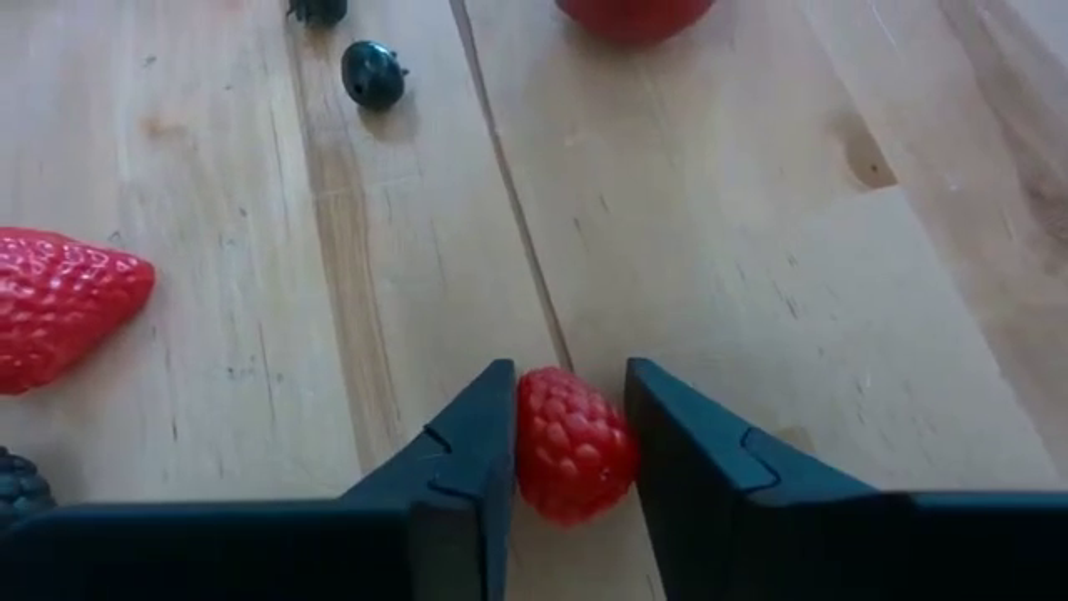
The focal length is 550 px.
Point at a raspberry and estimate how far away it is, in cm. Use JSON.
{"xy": [574, 446], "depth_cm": 8.2}
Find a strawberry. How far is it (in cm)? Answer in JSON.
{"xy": [65, 301], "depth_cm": 9.4}
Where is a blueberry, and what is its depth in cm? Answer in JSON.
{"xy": [374, 74], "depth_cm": 11.1}
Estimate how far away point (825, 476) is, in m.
0.063
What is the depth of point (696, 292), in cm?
10.5
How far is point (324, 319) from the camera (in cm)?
10.1
